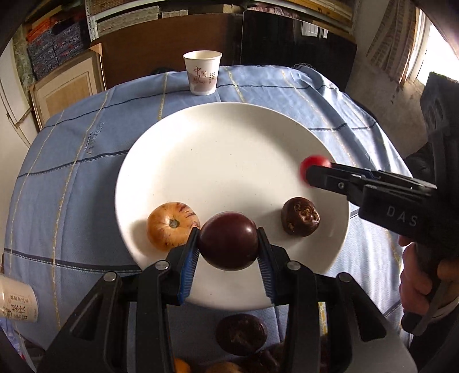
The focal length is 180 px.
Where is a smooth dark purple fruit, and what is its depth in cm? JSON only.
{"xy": [228, 240], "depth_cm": 9.1}
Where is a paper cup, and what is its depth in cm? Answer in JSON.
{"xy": [201, 64], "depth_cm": 25.0}
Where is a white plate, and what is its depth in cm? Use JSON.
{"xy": [217, 157], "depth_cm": 21.7}
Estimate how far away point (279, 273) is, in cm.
7.4
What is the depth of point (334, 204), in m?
0.172
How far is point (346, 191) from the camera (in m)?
0.105
